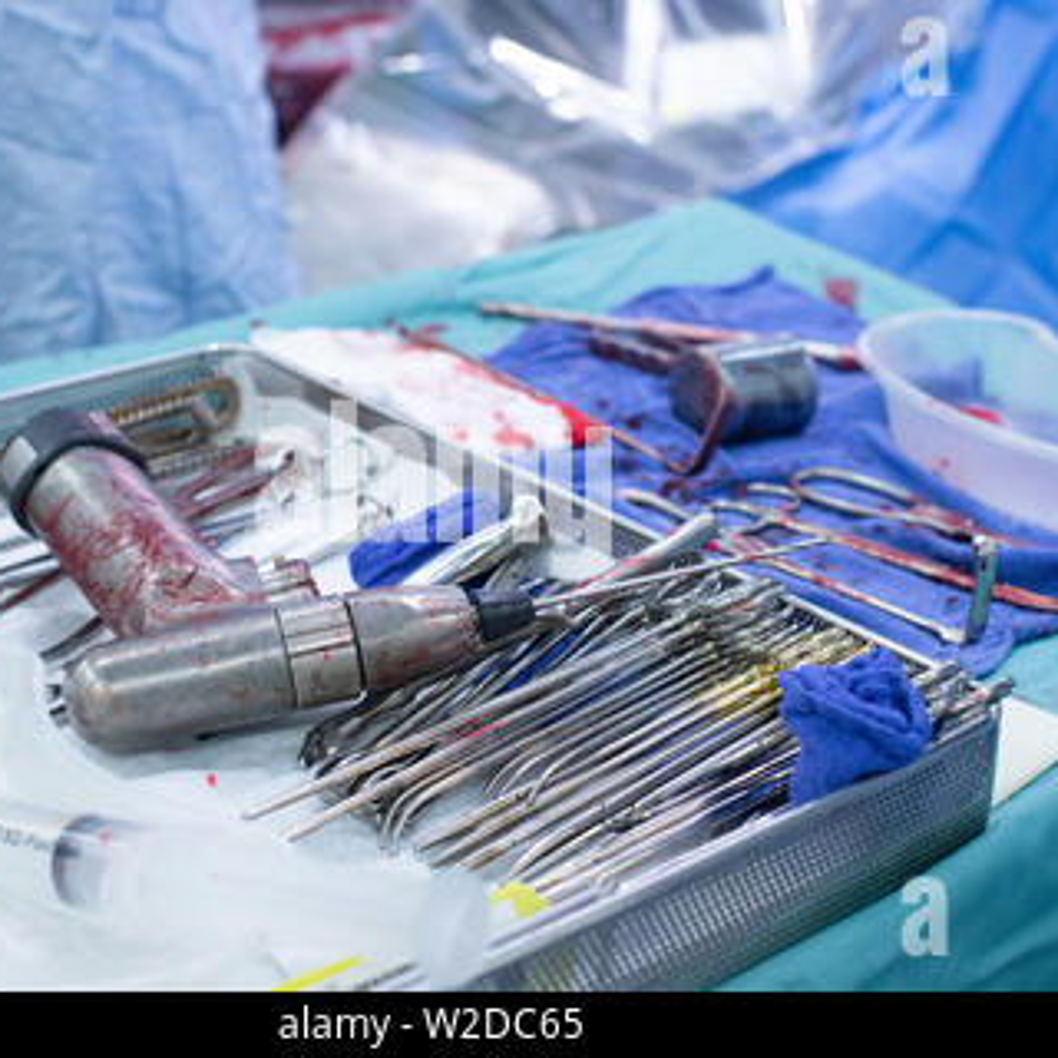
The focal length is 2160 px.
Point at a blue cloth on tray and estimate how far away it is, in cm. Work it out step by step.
Pixel: (851, 722)
Opposite edges: (791, 772), (910, 682)
Size in pixels = sqrt((910 - 791)^2 + (772 - 682)^2) = 149 px
Physical size: about 5.3 cm
Distance from the camera = focal length * physical size / size in pixels = 2160 * 5.3 / 149 = 76.8 cm
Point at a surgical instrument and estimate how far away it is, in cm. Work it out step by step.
Pixel: (295, 659)
Opposite edges: (71, 705), (705, 567)
Size in pixels = sqrt((705 - 71)^2 + (705 - 567)^2) = 649 px
Physical size: about 25.0 cm
Distance from the camera = focal length * physical size / size in pixels = 2160 * 25.0 / 649 = 83.2 cm
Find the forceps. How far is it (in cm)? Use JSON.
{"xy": [881, 550], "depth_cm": 105.6}
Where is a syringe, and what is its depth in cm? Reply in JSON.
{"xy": [203, 884], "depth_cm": 73.2}
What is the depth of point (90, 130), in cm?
141.3
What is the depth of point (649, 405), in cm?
123.8
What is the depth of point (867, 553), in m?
1.054
